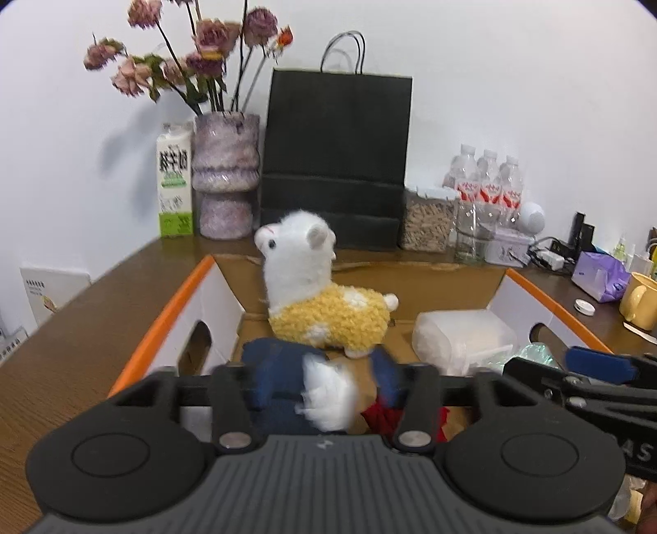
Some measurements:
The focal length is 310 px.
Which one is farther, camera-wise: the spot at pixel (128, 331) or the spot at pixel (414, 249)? The spot at pixel (414, 249)
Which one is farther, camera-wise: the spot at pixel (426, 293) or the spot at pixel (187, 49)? The spot at pixel (187, 49)
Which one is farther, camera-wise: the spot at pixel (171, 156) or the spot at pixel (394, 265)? The spot at pixel (171, 156)
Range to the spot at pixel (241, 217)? 22.4 inches
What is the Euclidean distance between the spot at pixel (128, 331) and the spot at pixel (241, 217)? 13.5 inches
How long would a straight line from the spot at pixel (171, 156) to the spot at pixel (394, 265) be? 18.9 inches
